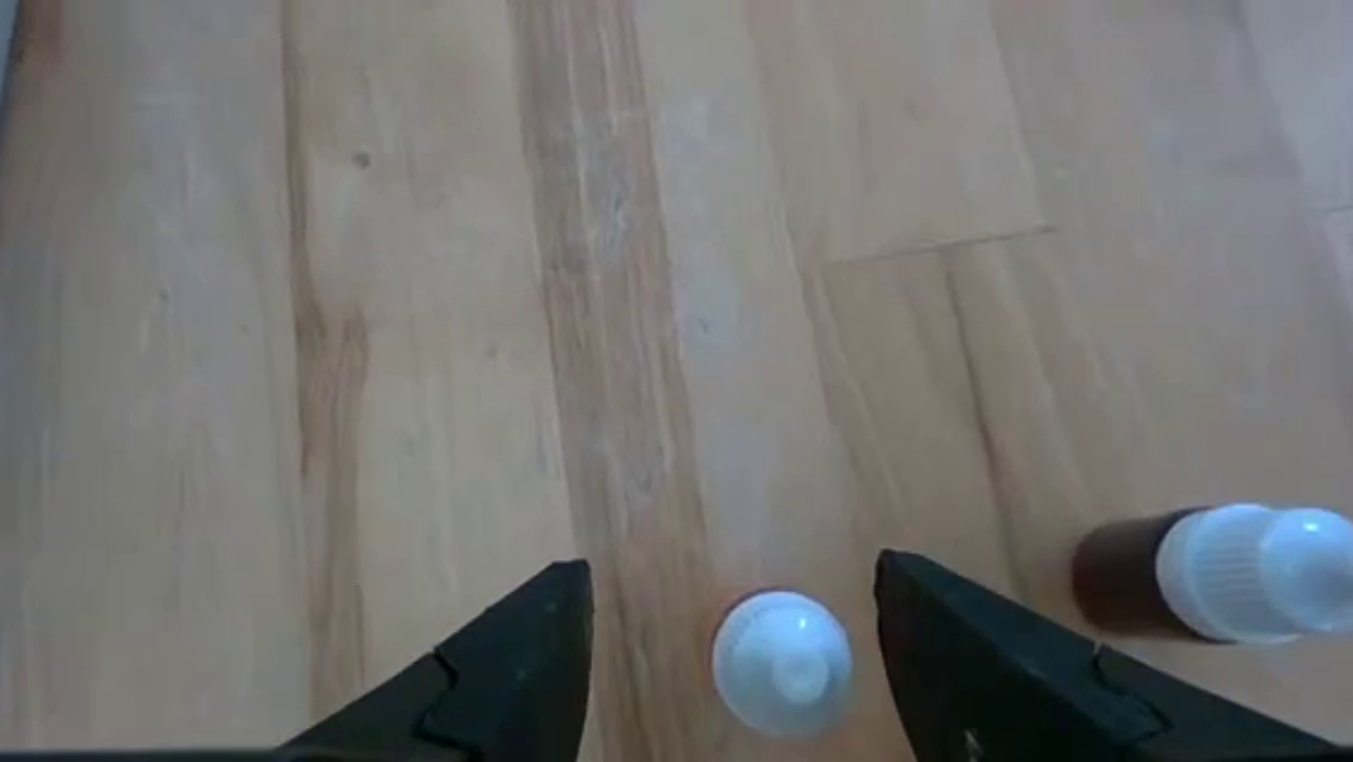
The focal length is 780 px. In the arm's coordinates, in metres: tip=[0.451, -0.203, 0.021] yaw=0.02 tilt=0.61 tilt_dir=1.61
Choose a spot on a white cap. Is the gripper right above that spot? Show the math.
White cap: pixel (784, 657)
Going straight down, the gripper lands at: (719, 588)
Gap right in the picture ≈ 0.005 m
Gap up in the picture ≈ -0.011 m
Picture right, in the arm's axes = (cos(yaw), sin(yaw)) = (cos(0.02), sin(0.02)) = (1.000, 0.020)
Picture up, in the arm's axes = (-sin(yaw), cos(yaw)) = (-0.020, 1.000)
Move = gap right × picture right + gap up × picture up = 0.005 × (1.000, 0.020) + (-0.011) × (-0.020, 1.000) = (0.005, -0.011) m
Goal = tip + move = (0.451, -0.203) + (0.005, -0.011) = (0.456, -0.214) m
Distance to move = √(0.005² + (-0.011)²) = 0.012 m
Lined up (within 0.02 m)? 0.012 < 0.02, so yes
